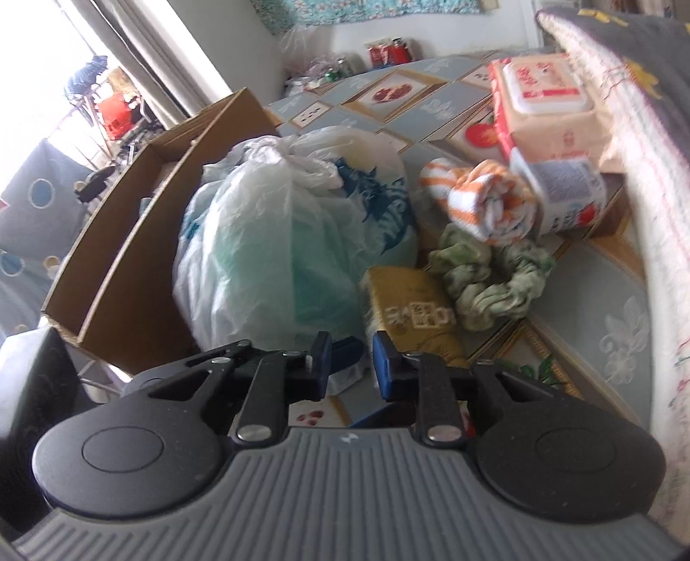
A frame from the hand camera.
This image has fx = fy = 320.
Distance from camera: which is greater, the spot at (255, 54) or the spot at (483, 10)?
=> The spot at (255, 54)
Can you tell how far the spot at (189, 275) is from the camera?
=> 8.5 inches
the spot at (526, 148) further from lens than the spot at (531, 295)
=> Yep
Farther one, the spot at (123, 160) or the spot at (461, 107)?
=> The spot at (123, 160)
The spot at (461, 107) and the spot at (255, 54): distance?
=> 71.5 inches
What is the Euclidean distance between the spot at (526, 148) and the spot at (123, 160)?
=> 98.7 inches
